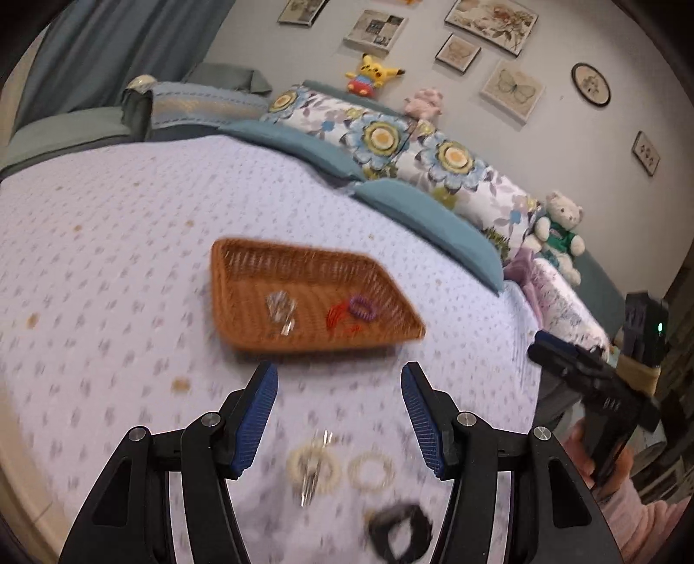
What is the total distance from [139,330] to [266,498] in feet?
0.723

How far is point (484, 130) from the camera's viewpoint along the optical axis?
1.029 meters

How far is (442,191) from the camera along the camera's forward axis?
964 millimetres

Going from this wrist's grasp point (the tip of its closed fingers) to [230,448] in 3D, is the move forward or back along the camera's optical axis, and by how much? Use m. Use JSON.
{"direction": "back", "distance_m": 0.064}

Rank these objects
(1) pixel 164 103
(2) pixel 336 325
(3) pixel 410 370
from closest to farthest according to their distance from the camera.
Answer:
(3) pixel 410 370
(2) pixel 336 325
(1) pixel 164 103

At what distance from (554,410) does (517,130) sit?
128.9 centimetres

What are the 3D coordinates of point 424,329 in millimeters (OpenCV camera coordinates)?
(123, 48, 381)

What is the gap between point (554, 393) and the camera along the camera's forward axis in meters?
0.566

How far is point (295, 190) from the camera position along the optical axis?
0.770m

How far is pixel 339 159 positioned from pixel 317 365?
0.797 m

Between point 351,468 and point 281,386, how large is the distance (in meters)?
0.119

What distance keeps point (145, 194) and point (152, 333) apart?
381mm

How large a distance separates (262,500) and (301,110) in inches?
53.81

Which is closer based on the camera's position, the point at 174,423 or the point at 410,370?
the point at 410,370

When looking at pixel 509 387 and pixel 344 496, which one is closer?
pixel 344 496

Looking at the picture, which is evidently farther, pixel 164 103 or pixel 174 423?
pixel 164 103

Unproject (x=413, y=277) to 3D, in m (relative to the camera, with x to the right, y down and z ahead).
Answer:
(0.183, -0.049, 0.665)

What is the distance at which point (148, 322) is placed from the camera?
251mm

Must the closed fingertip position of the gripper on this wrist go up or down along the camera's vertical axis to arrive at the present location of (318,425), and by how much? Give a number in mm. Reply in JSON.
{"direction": "down", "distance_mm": 103}

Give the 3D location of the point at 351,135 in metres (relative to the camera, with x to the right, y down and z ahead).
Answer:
(0.046, -0.694, 1.001)

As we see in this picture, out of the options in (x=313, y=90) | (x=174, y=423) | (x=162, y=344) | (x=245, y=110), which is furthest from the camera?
(x=313, y=90)

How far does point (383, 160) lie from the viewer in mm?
1037

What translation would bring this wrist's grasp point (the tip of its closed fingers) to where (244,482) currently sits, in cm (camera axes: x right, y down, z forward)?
(-8.4, 12.6, 5.0)

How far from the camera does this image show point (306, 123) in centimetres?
102.2

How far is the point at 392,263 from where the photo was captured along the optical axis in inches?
26.66

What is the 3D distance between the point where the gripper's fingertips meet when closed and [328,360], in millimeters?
220

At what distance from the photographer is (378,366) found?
0.375 meters
